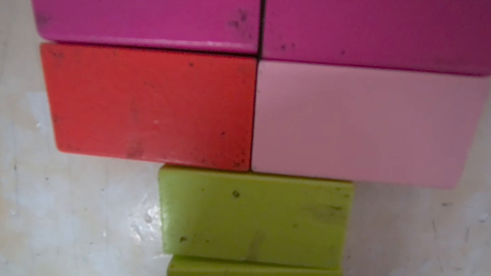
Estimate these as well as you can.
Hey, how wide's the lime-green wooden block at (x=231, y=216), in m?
Close to 0.028 meters.
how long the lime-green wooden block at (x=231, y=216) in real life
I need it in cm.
Estimated 5.8 centimeters.
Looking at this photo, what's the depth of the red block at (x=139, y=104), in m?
About 0.066 meters.
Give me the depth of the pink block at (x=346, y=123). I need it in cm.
The camera is 6.3 centimeters from the pink block at (x=346, y=123).
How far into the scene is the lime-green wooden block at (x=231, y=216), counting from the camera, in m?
I'd estimate 0.073 meters.
